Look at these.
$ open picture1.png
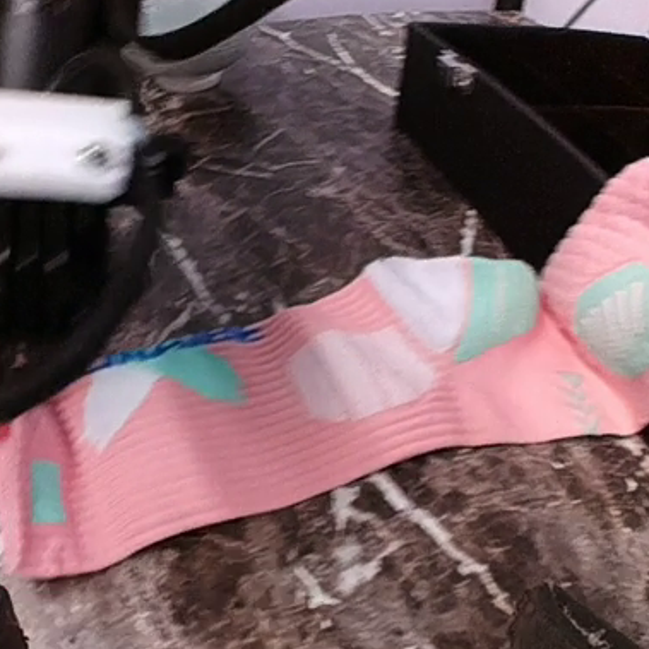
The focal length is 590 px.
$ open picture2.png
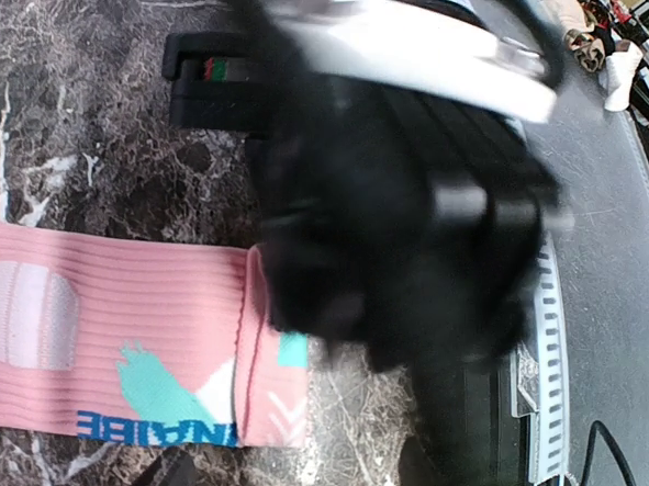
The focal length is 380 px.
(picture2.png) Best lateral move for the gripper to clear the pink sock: right.
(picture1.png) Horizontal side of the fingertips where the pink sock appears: right
